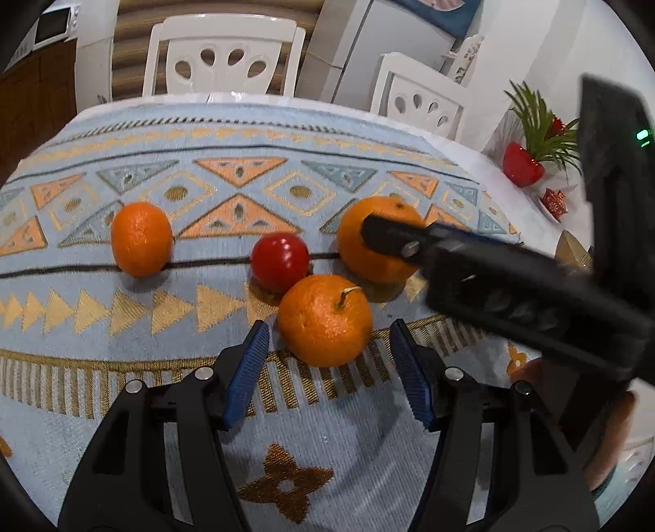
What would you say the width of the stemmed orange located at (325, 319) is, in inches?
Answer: 1.7 inches.
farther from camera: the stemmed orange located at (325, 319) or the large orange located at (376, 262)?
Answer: The large orange.
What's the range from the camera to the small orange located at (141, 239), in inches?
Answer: 4.0 inches.
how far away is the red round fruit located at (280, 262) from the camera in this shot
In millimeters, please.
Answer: 124 millimeters.
